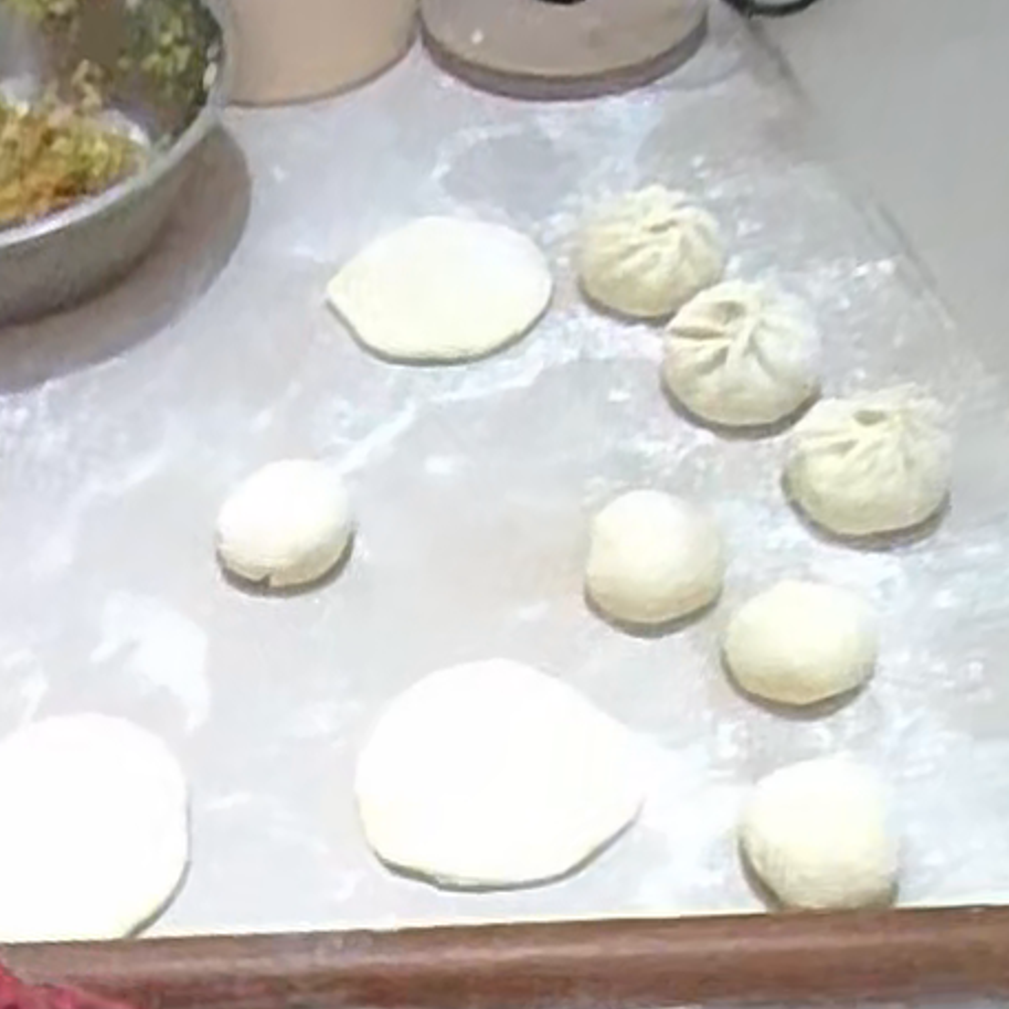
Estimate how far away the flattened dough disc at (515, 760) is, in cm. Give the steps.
Edges: (353, 784), (642, 784)
Actual size ≈ 10.8 cm
Size in the image = 642 − 353 = 289 px
Focal length ≈ 1580 px
Distance = focal length × actual size ÷ size in the image = 1580 × 10.8 ÷ 289 = 59.0 cm
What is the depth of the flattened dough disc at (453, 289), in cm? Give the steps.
Edges: (326, 289), (552, 289)
Actual size ≈ 10.9 cm
Size in the image = 552 − 326 = 226 px
Distance = focal length × actual size ÷ size in the image = 1580 × 10.9 ÷ 226 = 76.2 cm
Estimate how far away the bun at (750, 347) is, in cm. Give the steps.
Edges: (661, 357), (821, 357)
Actual size ≈ 7.0 cm
Size in the image = 821 − 661 = 160 px
Distance = focal length × actual size ÷ size in the image = 1580 × 7.0 ÷ 160 = 69.1 cm
